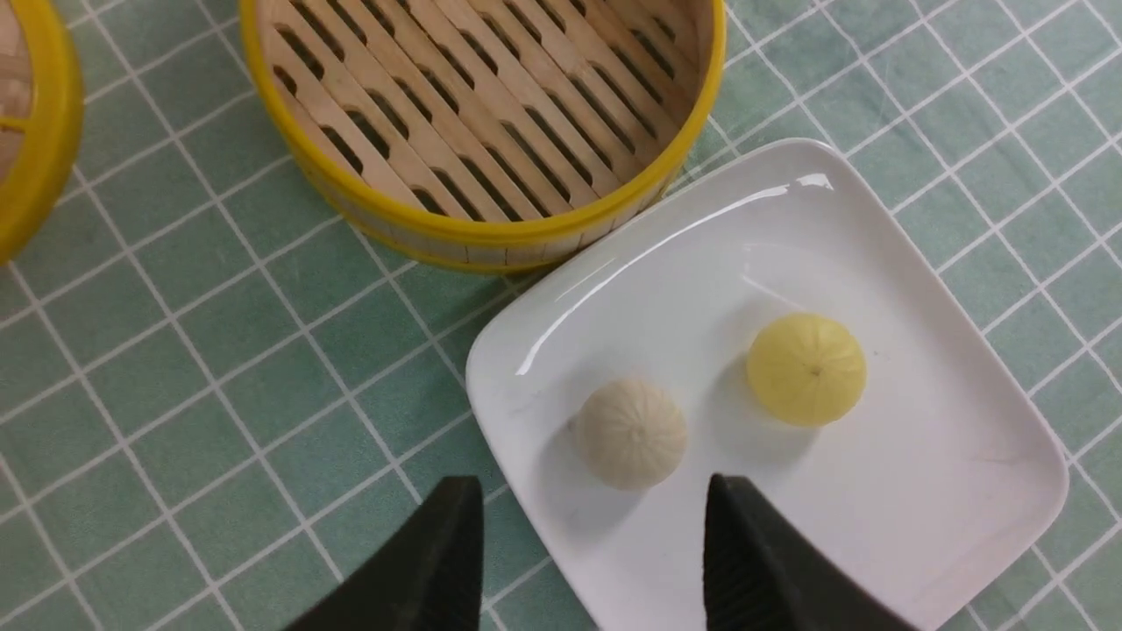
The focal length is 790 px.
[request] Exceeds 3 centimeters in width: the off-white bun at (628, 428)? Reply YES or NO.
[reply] YES.
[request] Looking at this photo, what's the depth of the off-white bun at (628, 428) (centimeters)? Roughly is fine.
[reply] 35
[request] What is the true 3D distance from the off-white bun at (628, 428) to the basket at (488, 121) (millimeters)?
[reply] 167
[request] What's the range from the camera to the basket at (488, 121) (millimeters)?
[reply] 394
